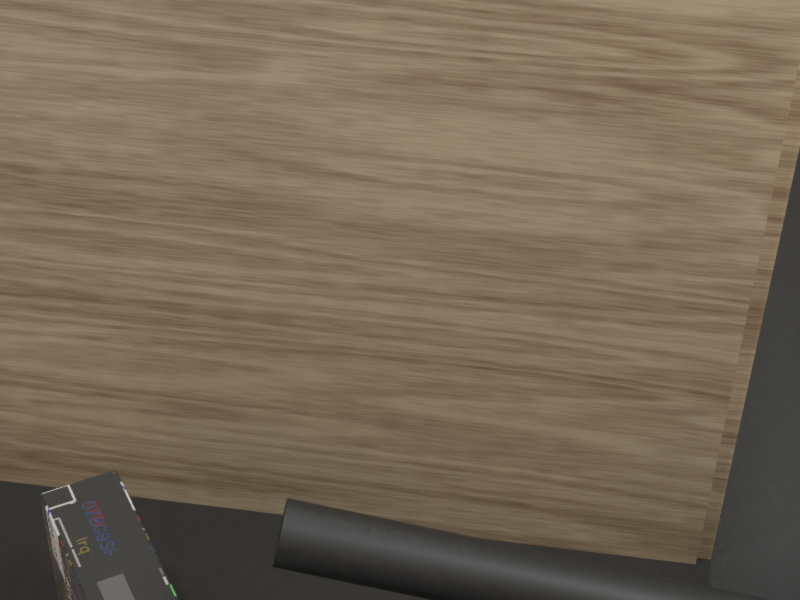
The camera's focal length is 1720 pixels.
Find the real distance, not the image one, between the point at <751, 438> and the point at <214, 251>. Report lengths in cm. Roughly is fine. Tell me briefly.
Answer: Roughly 26 cm in a straight line.
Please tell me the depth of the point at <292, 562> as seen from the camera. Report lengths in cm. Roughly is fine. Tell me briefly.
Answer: Depth: 52 cm.
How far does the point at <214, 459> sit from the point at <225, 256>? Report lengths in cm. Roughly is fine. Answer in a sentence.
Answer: My estimate is 11 cm.
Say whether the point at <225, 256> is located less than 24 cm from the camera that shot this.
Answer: Nope.
